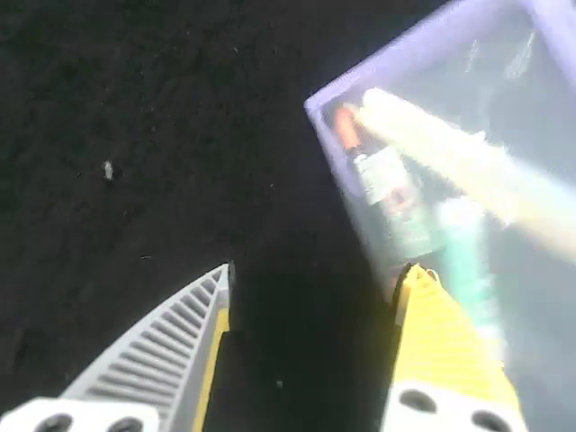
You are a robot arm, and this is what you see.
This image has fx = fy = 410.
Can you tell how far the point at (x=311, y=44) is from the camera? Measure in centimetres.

24.4 cm or so.

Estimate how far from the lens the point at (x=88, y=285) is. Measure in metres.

It's about 0.185 m away.

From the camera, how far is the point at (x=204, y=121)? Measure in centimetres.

Roughly 21.5 cm from the viewpoint.

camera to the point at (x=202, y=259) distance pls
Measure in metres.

Approximately 0.204 m.

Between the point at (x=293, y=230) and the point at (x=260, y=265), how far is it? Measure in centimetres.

Roughly 2.6 cm.

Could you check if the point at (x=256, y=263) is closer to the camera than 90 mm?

no

